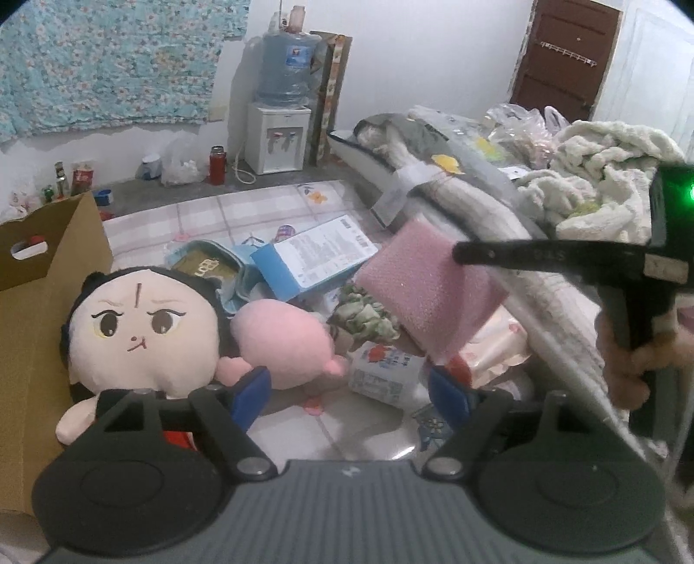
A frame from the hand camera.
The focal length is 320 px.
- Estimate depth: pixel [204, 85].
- 121.4cm
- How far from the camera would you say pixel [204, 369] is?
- 22.6cm
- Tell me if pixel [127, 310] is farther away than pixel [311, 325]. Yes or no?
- no
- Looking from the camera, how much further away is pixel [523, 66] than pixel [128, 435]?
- 189.1cm
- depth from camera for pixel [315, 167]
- 170.3cm
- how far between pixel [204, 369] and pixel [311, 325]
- 9.7cm
